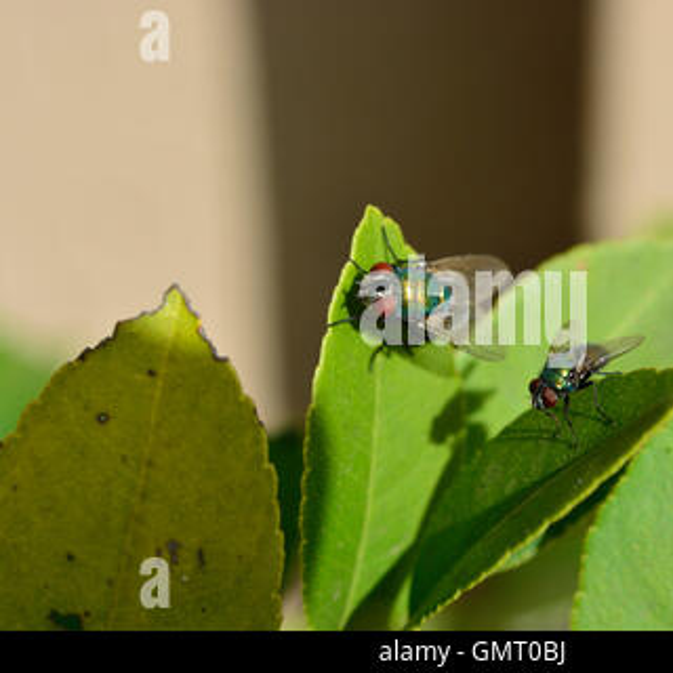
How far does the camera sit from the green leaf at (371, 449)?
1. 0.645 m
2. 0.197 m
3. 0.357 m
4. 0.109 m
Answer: 4. 0.109 m
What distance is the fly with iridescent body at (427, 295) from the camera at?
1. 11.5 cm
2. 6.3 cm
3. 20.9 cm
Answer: 1. 11.5 cm
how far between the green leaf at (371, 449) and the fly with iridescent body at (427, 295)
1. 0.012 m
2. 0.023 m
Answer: 1. 0.012 m
